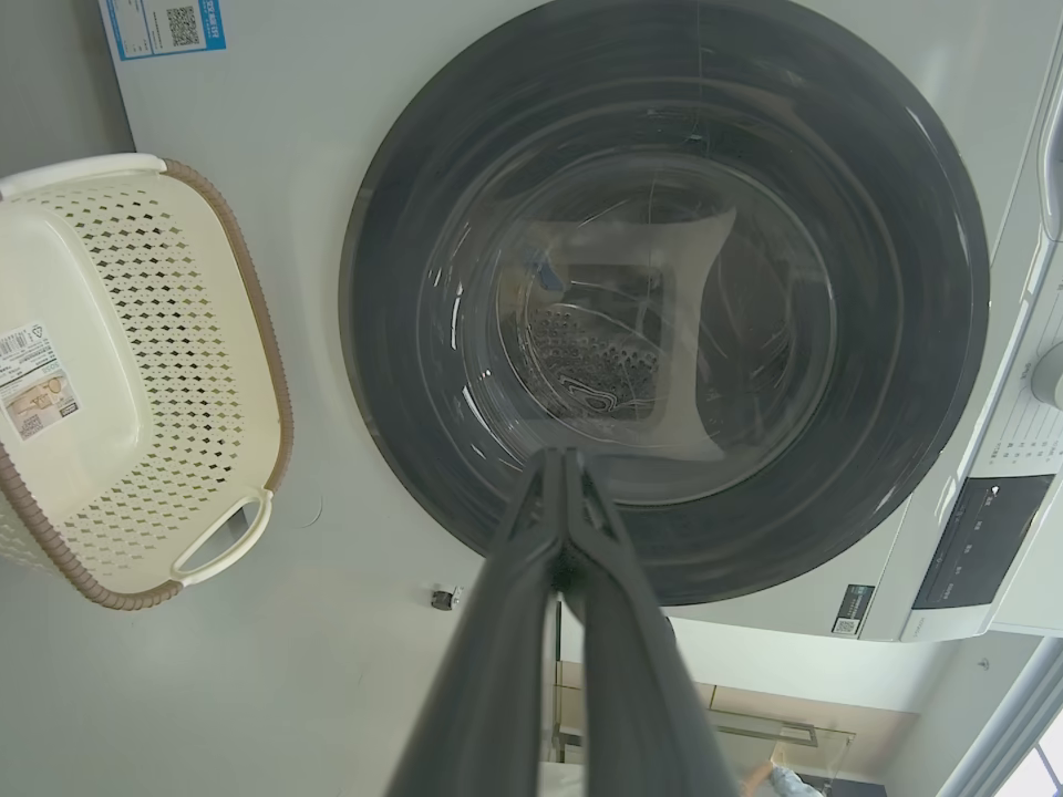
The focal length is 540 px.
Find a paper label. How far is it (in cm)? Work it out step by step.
Location: (23, 372)
Edge pixels: (5, 333), (49, 425)
Apparent size = √((49 − 5)² + (425 − 333)²) = 102 px
Actual size ≈ 7.6 cm
Depth = focal length × actual size ÷ apparent size = 540 × 7.6 ÷ 102 = 40.2 cm
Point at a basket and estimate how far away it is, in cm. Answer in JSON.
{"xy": [63, 347], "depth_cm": 42.3}
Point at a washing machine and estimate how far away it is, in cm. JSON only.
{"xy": [732, 241], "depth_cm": 40.4}
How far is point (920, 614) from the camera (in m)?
0.479
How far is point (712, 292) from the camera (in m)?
0.425
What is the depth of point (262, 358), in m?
0.481
